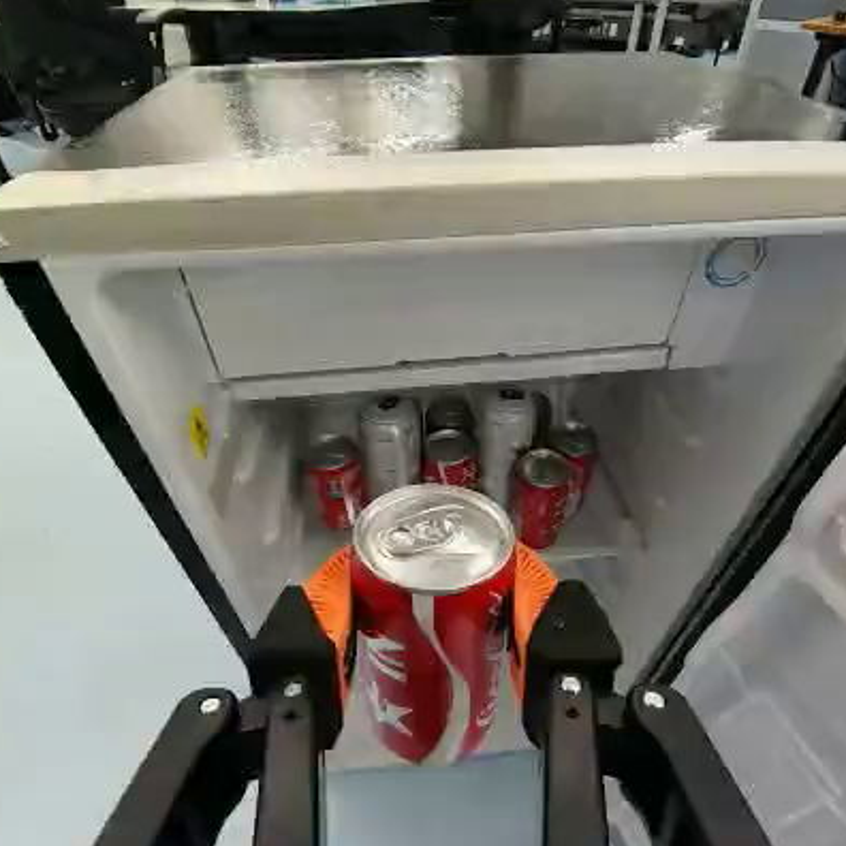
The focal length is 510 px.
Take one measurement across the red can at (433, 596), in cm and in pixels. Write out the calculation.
Real size ≈ 11.3 cm
Edge pixels: (433, 486), (433, 761)
Size in the image = 761 − 486 = 275 px
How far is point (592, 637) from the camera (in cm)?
14.1
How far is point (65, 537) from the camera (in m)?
1.09
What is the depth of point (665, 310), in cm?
35.9
